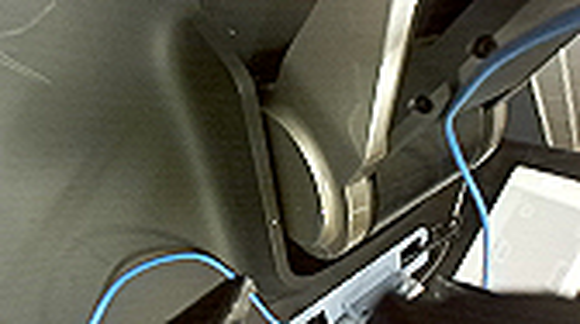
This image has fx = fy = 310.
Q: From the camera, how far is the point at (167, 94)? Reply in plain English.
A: The camera sees the point at (167, 94) at a depth of 0.197 m.
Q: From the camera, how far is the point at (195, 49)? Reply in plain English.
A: The camera sees the point at (195, 49) at a depth of 0.188 m.
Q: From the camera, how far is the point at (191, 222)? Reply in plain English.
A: The camera sees the point at (191, 222) at a depth of 0.224 m.
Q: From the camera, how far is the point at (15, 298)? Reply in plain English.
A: The camera sees the point at (15, 298) at a depth of 0.173 m.
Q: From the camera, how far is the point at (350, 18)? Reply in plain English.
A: The camera sees the point at (350, 18) at a depth of 0.135 m.
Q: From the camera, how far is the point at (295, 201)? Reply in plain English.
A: The camera sees the point at (295, 201) at a depth of 0.204 m.
